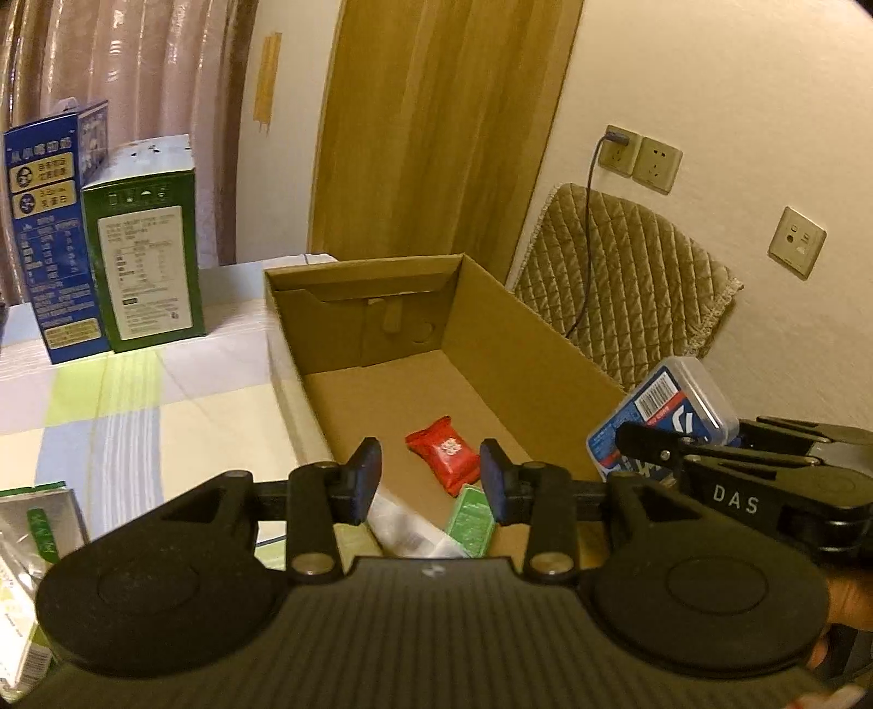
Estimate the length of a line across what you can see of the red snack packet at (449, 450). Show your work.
Actual span ≈ 3.9 cm
Edges: (429, 467), (463, 440)
Span in the image = √((463 − 429)² + (467 − 440)²) = 43 px
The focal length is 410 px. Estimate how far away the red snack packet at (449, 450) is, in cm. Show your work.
Depth = focal length × actual span / span in the image = 410 × 3.9 / 43 = 37.2 cm
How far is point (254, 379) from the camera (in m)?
0.402
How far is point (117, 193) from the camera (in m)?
0.284
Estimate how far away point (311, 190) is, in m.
0.603
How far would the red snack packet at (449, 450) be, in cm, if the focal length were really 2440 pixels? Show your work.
Depth = focal length × actual span / span in the image = 2440 × 3.9 / 43 = 221.3 cm
